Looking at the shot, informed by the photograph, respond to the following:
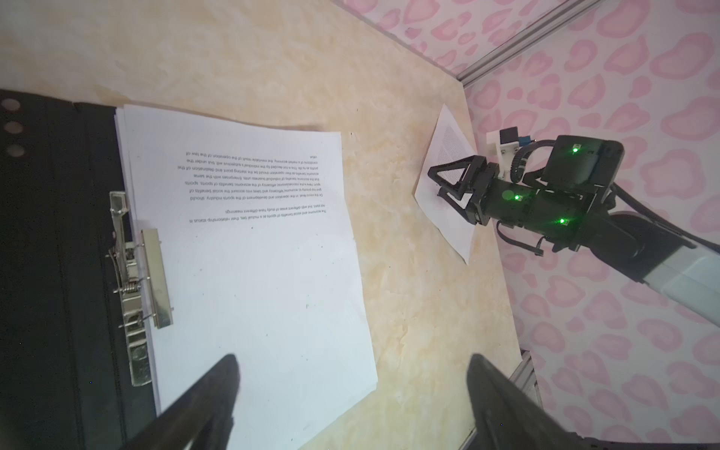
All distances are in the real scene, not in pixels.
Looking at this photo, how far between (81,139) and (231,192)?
0.356 feet

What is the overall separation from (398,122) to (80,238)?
0.440m

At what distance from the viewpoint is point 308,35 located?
362mm

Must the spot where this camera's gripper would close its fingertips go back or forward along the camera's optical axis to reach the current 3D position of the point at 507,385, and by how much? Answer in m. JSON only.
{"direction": "back", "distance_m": 0.019}

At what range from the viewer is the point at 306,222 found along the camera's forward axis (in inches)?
11.85

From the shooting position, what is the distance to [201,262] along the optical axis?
224 mm

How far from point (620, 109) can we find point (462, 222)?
38.3cm

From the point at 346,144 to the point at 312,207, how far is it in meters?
0.115

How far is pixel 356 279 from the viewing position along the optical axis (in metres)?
0.331

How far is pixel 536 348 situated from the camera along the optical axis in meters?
0.665

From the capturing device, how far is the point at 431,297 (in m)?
0.433

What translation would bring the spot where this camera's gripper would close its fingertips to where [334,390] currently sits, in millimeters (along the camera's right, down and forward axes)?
(-19, 124, 189)

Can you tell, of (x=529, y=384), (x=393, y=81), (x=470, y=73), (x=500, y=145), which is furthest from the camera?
(x=470, y=73)

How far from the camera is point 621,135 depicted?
52.3cm

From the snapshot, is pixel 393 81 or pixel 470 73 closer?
pixel 393 81

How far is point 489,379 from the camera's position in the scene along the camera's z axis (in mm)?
79

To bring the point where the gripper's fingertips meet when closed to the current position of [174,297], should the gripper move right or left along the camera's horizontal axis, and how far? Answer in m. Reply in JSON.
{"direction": "left", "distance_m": 0.145}

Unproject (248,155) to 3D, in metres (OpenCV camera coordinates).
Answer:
(-0.112, -0.070, 0.273)

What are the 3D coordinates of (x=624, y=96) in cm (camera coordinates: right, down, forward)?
(55.8, -24.5, 51.6)

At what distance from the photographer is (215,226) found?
23.8 centimetres

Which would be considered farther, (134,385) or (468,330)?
(468,330)

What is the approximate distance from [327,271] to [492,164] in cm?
28.8

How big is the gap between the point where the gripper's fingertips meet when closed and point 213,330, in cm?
17.8

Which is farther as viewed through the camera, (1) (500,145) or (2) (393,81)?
(2) (393,81)

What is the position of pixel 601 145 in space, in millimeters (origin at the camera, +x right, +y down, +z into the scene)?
(297, -88, 299)

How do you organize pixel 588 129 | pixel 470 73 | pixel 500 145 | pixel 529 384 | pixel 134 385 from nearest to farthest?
pixel 134 385
pixel 500 145
pixel 588 129
pixel 529 384
pixel 470 73
